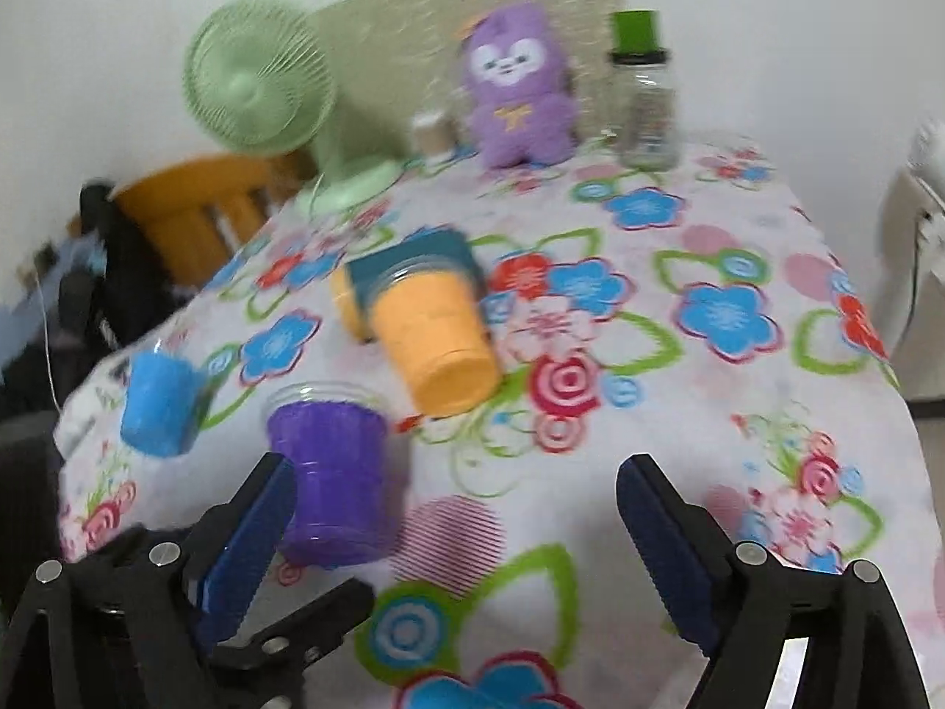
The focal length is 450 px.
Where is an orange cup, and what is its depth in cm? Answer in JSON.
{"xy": [421, 310], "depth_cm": 26.6}
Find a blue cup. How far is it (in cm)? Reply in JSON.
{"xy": [164, 383], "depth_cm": 30.8}
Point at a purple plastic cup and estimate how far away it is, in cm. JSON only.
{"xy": [331, 429], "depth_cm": 21.2}
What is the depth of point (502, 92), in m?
0.500
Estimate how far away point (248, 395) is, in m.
0.347
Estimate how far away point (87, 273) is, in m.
0.804
